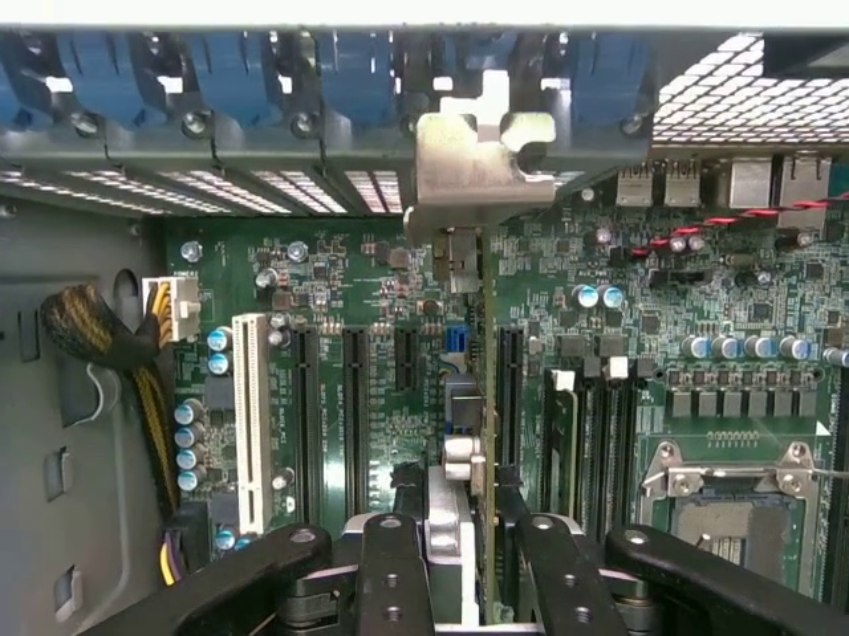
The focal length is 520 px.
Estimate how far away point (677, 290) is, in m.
0.209
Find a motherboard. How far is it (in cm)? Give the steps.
Location: (665, 398)
Opposite edges: (176, 363), (839, 405)
Apparent size = √((839 - 176)² + (405 - 363)²) = 664 px
Physical size ≈ 27.3 cm
Distance = focal length × physical size / apparent size = 520 × 27.3 / 664 = 21.4 cm
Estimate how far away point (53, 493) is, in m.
0.152
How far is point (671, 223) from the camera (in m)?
0.207
